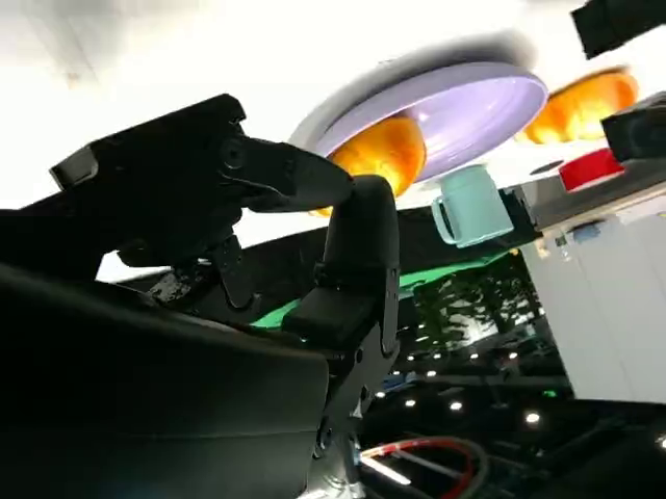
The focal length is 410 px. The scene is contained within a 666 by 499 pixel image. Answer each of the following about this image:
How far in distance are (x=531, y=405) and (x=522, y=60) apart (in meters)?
5.23

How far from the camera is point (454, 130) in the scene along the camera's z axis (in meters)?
0.37

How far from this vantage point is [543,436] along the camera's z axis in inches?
177.03

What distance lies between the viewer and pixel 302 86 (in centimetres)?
24.5

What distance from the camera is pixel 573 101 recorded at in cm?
35.7

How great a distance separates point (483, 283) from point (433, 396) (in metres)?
2.28

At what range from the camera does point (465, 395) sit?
5.29 meters

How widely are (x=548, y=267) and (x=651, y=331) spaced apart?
60.7 cm

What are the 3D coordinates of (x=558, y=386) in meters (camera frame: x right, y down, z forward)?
(2.499, 1.482, 4.492)

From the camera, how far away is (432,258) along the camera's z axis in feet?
3.49

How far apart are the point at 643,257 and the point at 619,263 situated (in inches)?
4.78

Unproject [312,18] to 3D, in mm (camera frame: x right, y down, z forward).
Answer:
(-10, -114, 196)

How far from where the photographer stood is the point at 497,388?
499.6 centimetres

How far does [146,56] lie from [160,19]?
0.02 m

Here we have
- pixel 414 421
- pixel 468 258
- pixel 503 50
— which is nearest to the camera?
pixel 503 50

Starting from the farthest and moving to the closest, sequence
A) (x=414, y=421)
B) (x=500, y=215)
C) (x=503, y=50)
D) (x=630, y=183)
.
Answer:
(x=414, y=421) > (x=630, y=183) > (x=500, y=215) > (x=503, y=50)

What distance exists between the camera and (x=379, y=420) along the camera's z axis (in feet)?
20.19

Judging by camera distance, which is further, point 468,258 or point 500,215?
point 468,258

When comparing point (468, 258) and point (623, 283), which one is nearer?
point (468, 258)

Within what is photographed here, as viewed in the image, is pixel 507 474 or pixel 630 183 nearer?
pixel 630 183

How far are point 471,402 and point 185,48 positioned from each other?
18.756 ft

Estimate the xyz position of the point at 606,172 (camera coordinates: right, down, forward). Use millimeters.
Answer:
(461, -138, 682)

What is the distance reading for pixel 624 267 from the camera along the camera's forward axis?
2.05m
